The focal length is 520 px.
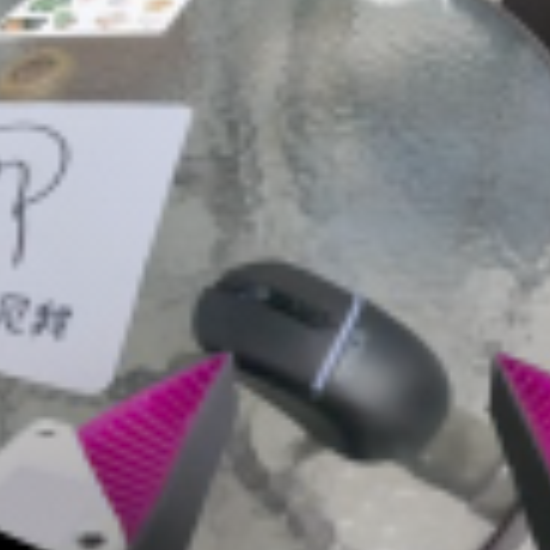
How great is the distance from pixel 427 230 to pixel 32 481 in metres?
0.240

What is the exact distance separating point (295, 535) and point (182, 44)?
37.5 centimetres

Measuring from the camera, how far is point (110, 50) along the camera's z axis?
0.405 metres

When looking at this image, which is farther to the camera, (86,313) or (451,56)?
(451,56)

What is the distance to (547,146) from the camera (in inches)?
12.51

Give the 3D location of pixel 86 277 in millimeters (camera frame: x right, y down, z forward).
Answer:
(-100, 5, 266)

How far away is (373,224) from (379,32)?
226mm

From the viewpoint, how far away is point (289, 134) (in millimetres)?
331

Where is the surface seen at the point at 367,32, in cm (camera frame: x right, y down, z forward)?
(7.8, -20.8, 41.3)

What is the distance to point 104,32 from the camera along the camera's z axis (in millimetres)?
427

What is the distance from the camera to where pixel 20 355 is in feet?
0.780

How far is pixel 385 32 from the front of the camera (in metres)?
0.413

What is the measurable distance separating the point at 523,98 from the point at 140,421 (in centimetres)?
36.1

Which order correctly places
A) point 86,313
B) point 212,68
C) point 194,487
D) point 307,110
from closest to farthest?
1. point 194,487
2. point 86,313
3. point 307,110
4. point 212,68

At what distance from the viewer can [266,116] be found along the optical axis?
34.2cm

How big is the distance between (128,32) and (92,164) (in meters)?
0.180

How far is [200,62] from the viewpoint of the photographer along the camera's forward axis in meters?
0.388

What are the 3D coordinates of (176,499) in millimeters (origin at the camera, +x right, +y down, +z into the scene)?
(-22, 49, 104)

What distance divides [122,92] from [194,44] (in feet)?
0.275

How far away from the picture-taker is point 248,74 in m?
0.376

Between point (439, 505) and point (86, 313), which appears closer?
point (439, 505)

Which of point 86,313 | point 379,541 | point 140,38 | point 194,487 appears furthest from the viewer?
point 140,38

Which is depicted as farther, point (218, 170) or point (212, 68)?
point (212, 68)
